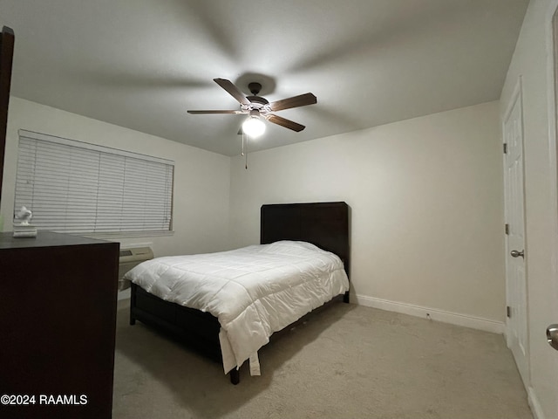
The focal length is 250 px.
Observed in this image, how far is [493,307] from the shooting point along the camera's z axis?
8.51ft

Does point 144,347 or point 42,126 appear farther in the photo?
point 42,126

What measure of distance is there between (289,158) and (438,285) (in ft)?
9.02

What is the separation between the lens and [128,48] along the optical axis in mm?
1924

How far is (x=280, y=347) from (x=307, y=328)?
502 millimetres

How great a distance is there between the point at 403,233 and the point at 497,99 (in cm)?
171

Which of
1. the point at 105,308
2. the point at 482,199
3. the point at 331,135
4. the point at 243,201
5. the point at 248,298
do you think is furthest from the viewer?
the point at 243,201

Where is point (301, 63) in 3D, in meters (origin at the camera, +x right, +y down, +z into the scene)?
(0.18, -1.21, 2.08)

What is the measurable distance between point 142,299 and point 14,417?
6.54 ft

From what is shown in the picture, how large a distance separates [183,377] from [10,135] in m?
3.07

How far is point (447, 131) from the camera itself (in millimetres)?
2910

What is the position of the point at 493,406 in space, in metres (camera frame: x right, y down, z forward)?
(1.34, 1.22, 1.56)

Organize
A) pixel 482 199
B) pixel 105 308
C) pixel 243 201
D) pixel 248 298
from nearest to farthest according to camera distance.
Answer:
pixel 105 308 < pixel 248 298 < pixel 482 199 < pixel 243 201

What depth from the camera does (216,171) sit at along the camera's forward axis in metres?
4.81

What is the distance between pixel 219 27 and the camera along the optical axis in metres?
1.72

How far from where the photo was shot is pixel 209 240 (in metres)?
4.69

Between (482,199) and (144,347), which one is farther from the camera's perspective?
(482,199)

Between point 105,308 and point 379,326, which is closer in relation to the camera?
point 105,308

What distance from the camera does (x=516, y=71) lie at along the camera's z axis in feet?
6.10

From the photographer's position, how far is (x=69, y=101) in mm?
2793

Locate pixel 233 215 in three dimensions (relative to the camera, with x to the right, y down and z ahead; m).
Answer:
(-0.91, 0.11, 5.00)

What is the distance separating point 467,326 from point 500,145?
1934mm

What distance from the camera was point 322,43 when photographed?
1.84m
